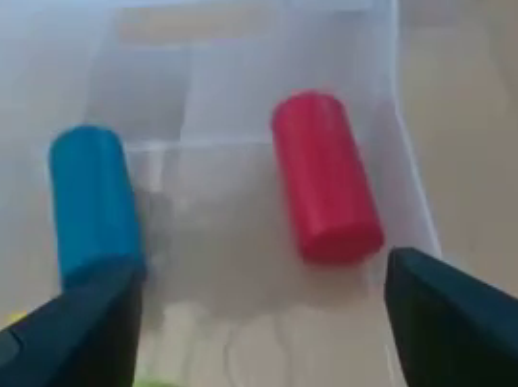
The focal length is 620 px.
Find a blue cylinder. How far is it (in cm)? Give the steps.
Position in the image: (93, 190)
Opposite edges: (54, 211), (134, 197)
Size in pixels = sqrt((134 - 54)**2 + (211 - 197)**2) = 81 px
Actual size ~ 2.8 cm
Depth = focal length * actual size / size in pixels = 620 * 2.8 / 81 = 21.4 cm
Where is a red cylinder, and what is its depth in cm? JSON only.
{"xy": [330, 207], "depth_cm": 20.4}
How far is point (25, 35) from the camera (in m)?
0.33
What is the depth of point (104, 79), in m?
0.30
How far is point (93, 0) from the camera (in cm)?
34.5
